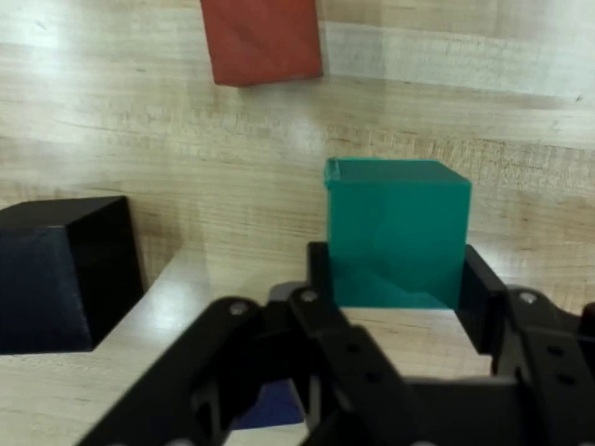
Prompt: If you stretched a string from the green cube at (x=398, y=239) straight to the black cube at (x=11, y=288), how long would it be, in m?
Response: 0.188

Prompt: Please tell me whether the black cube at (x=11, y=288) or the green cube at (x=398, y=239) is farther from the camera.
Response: black cube

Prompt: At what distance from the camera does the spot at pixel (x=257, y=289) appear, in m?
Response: 0.287

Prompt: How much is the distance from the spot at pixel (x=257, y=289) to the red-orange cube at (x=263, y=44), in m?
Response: 0.152

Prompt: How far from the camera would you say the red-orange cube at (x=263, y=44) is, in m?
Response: 0.191

